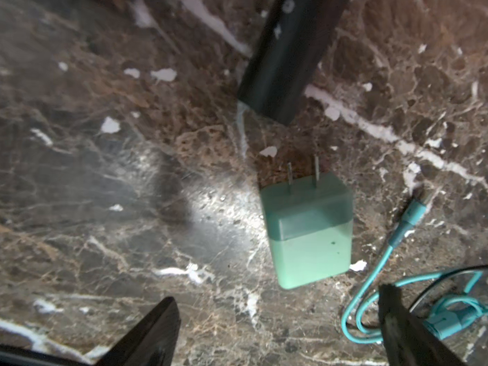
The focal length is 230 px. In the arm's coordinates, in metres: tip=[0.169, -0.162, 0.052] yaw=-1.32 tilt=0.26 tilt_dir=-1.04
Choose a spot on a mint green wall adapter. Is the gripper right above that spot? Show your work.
Mint green wall adapter: at (306, 233)
Going straight down, the gripper lands at: (259, 239)
Offset right in the picture ≈ 0.018 m
Offset up in the picture ≈ 0.020 m
Picture right, in the arm's axes = (cos(yaw), sin(yaw)) = (cos(-1.32), sin(-1.32)) = (0.248, -0.969)
Picture up, in the arm's axes = (-sin(yaw), cos(yaw)) = (0.969, 0.248)
Move = offset right × picture right + offset up × picture up = 0.018 × (0.248, -0.969) + 0.020 × (0.969, 0.248) = (0.024, -0.012) m
Target = tip + move = (0.169, -0.162) + (0.024, -0.012) = (0.193, -0.174) m
Length of the move = √(0.024² + (-0.012)²) = 0.027 m
Lined up (within 0.02 m)? 0.027 ≥ 0.02, so no
